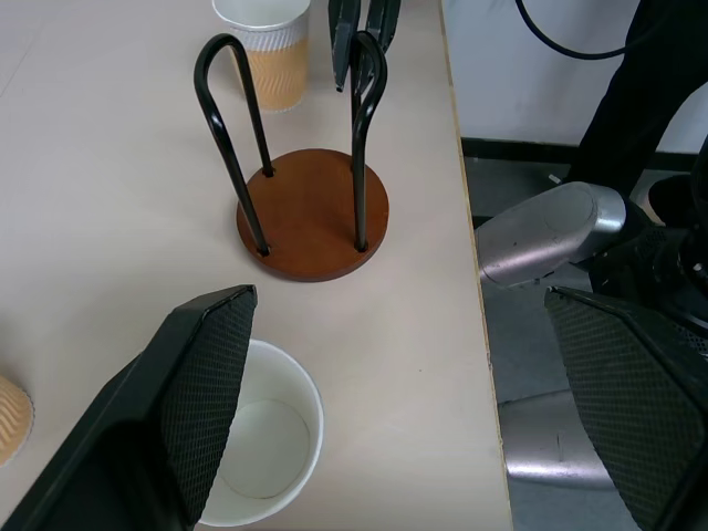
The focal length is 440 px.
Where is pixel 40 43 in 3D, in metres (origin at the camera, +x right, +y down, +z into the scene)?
(-0.305, -0.219, 0.416)

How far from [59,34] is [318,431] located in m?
0.470

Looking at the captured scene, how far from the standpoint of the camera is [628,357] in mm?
74

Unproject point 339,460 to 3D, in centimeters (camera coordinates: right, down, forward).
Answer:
(-0.9, 11.5, 25.8)

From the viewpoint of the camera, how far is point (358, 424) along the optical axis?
26.8 centimetres

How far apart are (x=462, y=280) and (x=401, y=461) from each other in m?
0.130

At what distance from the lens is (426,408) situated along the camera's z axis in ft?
0.897

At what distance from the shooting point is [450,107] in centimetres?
39.0

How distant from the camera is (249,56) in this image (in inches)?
12.66

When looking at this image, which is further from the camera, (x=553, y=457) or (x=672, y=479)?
(x=553, y=457)

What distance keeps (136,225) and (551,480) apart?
0.394 m

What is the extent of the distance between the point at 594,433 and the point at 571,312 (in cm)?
2.5

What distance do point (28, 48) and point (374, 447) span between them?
48.1 cm

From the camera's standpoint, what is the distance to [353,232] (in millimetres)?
319

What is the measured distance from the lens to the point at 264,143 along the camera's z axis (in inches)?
12.04

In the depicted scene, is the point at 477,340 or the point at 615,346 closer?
the point at 615,346

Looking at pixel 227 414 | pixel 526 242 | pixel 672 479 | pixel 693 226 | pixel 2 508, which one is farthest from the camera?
pixel 526 242

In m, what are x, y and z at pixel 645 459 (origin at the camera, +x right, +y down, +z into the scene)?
(0.047, 0.031, 0.069)

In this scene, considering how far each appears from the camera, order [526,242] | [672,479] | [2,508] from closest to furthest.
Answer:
[672,479], [2,508], [526,242]

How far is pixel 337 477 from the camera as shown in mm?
254

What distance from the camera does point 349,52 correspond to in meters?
0.216

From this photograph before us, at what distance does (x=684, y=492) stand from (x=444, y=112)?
1.207 ft
